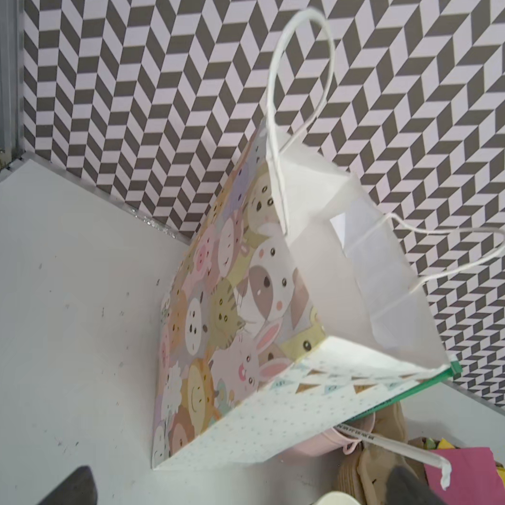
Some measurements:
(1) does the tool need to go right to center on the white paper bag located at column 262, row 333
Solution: Yes
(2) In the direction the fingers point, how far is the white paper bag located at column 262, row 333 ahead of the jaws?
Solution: 10 centimeters
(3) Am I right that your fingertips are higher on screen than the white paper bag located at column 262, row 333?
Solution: No
